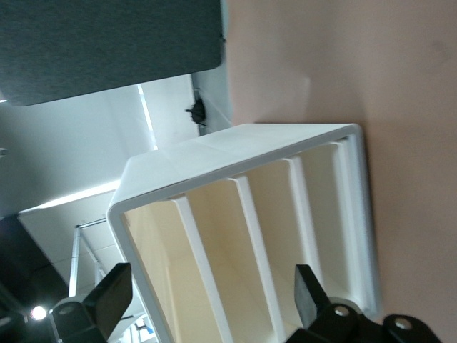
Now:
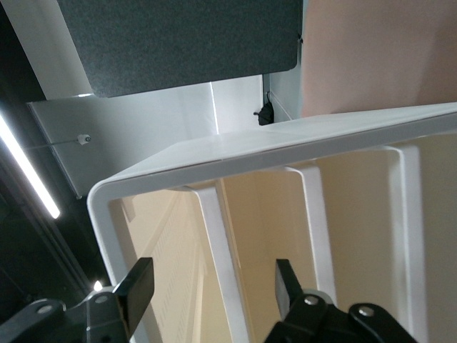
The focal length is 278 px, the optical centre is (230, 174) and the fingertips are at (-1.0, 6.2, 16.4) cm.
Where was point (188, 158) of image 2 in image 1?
[164, 179]
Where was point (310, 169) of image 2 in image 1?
[242, 177]
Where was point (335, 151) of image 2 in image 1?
[255, 165]
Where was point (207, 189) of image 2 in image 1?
[180, 197]
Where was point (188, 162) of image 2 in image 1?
[168, 183]
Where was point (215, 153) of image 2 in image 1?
[181, 174]
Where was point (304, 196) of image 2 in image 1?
[240, 196]
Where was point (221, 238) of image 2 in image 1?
[195, 235]
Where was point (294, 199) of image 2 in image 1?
[234, 197]
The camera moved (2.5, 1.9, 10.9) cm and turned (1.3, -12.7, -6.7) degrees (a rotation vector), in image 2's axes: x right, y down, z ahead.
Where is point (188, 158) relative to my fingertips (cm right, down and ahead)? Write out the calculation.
In image 1: (164, 179)
Lens distortion: small
Corrected for the turn = (164, 179) rotated by (-1.3, 12.7, 6.7) degrees = (226, 181)
Parallax in x = 226 - 188 = 38 px
Pixels from centre = 226 - 230 = -4 px
Depth = (focal length · move right - pixels from centre · move ahead) / parallax = (278 · 2.5 - (-4) · 10.9) / 38 = (695 - (-43.6)) / 38 = 738.6 / 38 = 19.4 cm
Right of the camera = (x - centre x) · depth / focal length = (188 - 230) · 19.4 / 278 = -2.9 cm
Down from the camera = (y - centre y) · depth / focal length = (158 - 174) · 19.4 / 278 = -1.1 cm
From the fingertips = (right, down, depth) - fingertips = (-2.9, -1.1, 19.4) - (-1.0, 6.2, 16.4) = (-1.9, -7.3, 3.0) cm
Is that point where the fingertips would close? no
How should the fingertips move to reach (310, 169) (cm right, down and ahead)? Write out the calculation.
In image 1: (242, 177)
Lens distortion: small
Corrected for the turn = (242, 177) rotated by (-1.3, 12.7, 6.7) degrees = (304, 189)
Parallax in y = 189 - 169 = 20 px
Pixels from centre = 189 - 174 = 15 px
Depth = (focal length · move down - pixels from centre · move ahead) / parallax = (278 · 1.9 - 15 · 10.9) / 20 = (528.2 - 163.5) / 20 = 364.7 / 20 = 18.2 cm
Right of the camera = (x - centre x) · depth / focal length = (310 - 230) · 18.2 / 278 = 5.2 cm
Down from the camera = (y - centre y) · depth / focal length = (169 - 174) · 18.2 / 278 = -0.3 cm
From the fingertips = (right, down, depth) - fingertips = (5.2, -0.3, 18.2) - (-1.0, 6.2, 16.4) = (6.2, -6.5, 1.8) cm
Is that point where the fingertips would close? no
